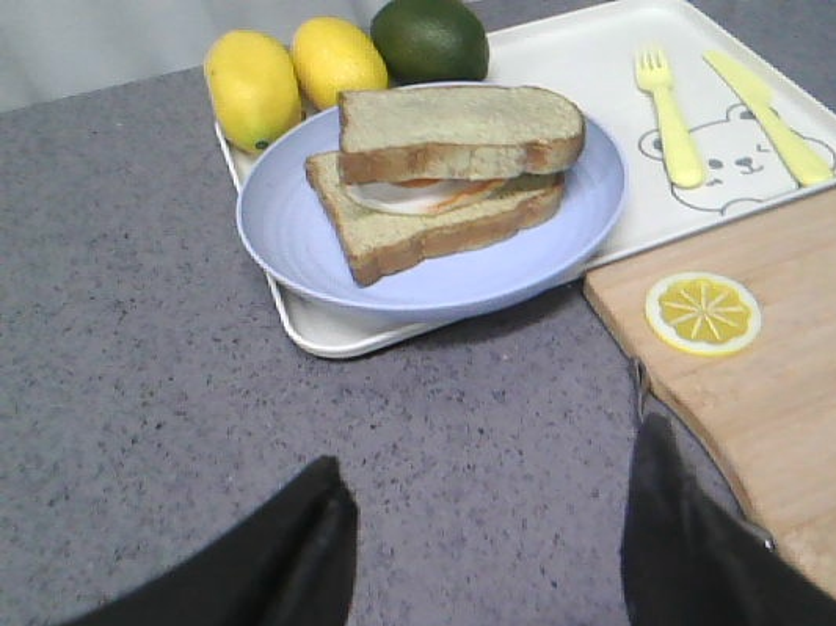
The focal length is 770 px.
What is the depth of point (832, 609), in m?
0.079
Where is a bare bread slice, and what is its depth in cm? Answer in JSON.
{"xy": [461, 132], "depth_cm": 42.1}
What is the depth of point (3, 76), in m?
0.571
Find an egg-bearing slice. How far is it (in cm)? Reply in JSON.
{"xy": [425, 236], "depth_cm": 42.5}
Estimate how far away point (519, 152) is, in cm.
41.3
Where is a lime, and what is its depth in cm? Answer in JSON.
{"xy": [428, 33], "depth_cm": 52.3}
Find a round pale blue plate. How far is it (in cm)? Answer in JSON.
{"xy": [298, 236], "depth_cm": 46.0}
